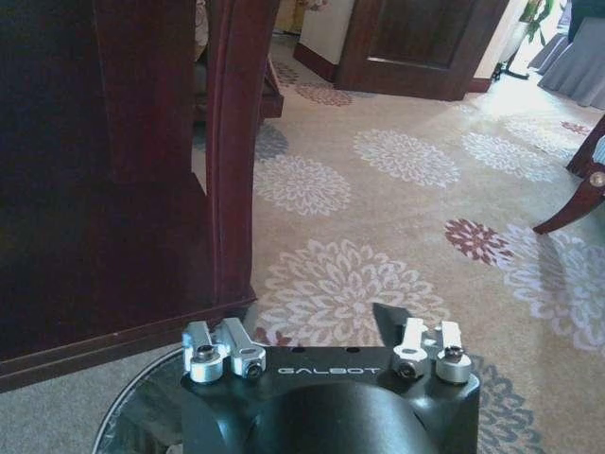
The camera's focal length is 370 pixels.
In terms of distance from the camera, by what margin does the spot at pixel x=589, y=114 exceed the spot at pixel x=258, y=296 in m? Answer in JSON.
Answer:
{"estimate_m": 1.86}
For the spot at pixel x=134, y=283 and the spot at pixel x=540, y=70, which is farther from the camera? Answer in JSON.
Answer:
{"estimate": "spot at pixel x=540, y=70"}
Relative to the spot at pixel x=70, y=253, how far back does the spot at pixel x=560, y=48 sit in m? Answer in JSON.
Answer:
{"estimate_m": 2.46}
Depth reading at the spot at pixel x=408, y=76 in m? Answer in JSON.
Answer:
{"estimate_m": 2.01}
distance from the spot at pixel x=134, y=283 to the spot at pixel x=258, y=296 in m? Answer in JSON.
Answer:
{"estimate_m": 0.25}
